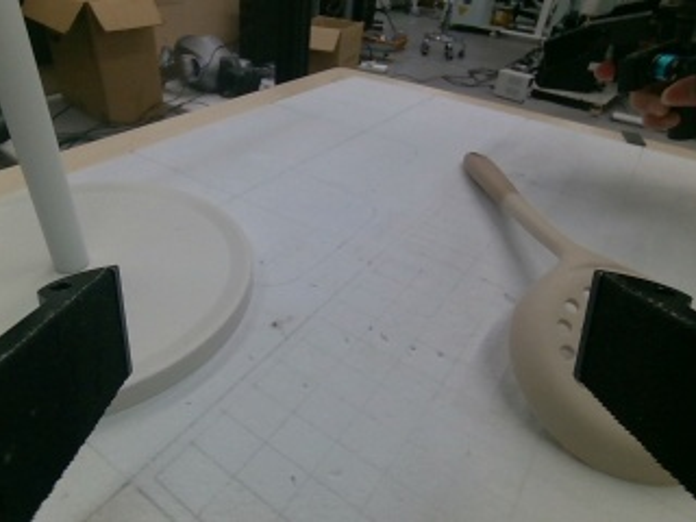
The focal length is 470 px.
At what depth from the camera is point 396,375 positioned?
24.1 centimetres

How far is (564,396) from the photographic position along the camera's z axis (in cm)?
21.1

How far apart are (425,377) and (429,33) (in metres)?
4.166

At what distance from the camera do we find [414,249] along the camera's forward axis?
1.112 ft

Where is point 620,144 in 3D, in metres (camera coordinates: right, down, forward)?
(0.312, -0.134, 0.571)

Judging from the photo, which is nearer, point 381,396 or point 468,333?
point 381,396

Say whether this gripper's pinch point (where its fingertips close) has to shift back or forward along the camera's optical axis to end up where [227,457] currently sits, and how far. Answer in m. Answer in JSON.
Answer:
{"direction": "forward", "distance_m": 0.079}

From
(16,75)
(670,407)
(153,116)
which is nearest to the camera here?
(670,407)

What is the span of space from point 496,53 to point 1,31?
14.098 feet

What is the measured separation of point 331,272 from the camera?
0.304m

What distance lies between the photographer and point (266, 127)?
0.500 meters

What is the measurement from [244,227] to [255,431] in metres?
0.169

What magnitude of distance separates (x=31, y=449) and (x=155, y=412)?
159 mm

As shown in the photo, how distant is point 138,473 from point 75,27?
224.2cm

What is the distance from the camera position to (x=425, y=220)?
0.373 m

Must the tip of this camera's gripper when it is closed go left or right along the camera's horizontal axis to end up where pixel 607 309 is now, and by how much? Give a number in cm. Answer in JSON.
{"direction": "right", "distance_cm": 4.7}

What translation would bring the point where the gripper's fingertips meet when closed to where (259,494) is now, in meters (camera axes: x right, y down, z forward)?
(-0.034, 0.085, 0.069)

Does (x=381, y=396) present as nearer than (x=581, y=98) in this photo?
Yes

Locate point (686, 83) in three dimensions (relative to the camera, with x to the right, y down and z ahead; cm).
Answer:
(24.1, -12.7, 36.0)

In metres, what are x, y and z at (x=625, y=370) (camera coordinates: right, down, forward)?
(0.047, 0.019, 0.084)

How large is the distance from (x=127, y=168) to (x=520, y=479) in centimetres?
36.6

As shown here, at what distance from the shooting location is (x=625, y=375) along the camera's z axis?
84 millimetres

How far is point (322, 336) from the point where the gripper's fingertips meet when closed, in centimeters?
14.8

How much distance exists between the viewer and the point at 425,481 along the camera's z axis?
197 millimetres

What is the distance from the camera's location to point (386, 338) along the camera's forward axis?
0.263 metres

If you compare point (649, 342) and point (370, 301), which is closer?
point (649, 342)

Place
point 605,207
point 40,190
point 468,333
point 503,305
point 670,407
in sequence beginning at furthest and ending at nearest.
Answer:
point 605,207
point 503,305
point 468,333
point 40,190
point 670,407
